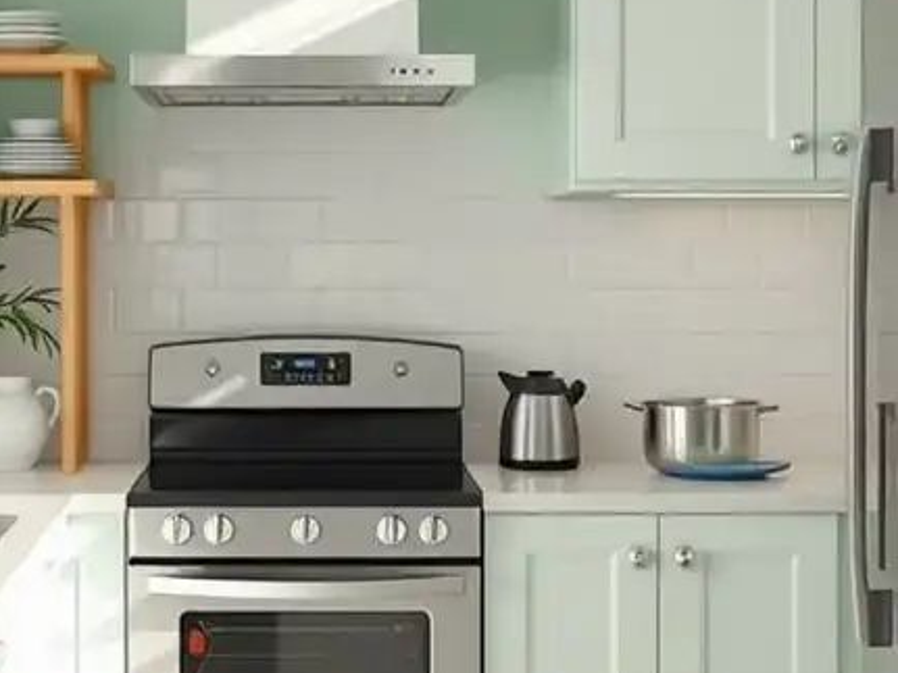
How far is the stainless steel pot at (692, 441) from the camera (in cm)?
435.5
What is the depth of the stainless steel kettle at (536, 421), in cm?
448.0
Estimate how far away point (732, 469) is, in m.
4.348
